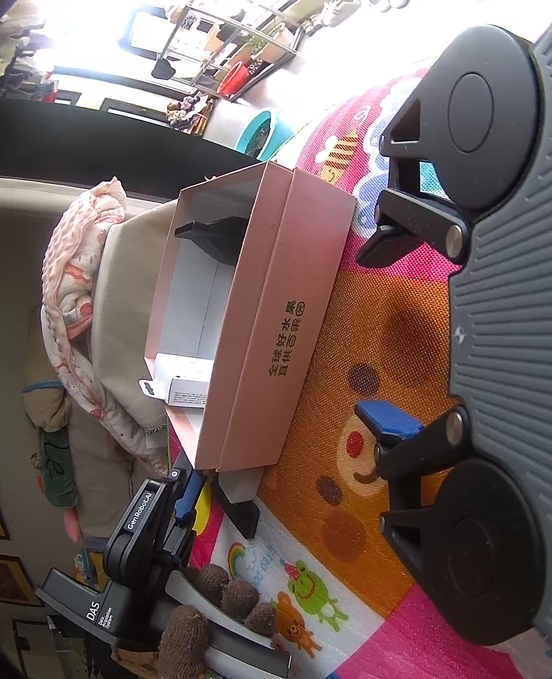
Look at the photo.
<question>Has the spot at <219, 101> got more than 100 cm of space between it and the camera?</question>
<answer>Yep.</answer>
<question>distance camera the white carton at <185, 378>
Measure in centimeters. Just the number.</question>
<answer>24.1</answer>
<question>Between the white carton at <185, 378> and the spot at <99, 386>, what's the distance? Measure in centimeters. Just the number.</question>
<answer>32.7</answer>
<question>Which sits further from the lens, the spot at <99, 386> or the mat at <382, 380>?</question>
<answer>spot at <99, 386></answer>
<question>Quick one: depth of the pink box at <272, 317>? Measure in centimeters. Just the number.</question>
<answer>18.2</answer>
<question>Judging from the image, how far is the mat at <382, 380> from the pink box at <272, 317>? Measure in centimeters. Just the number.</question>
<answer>7.1</answer>
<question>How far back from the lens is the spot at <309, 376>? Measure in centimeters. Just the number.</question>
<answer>21.3</answer>
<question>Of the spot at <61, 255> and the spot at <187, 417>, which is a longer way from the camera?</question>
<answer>spot at <61, 255></answer>
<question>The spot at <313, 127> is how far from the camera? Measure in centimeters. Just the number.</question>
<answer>24.2</answer>
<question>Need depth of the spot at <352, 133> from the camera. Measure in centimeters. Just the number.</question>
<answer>19.8</answer>
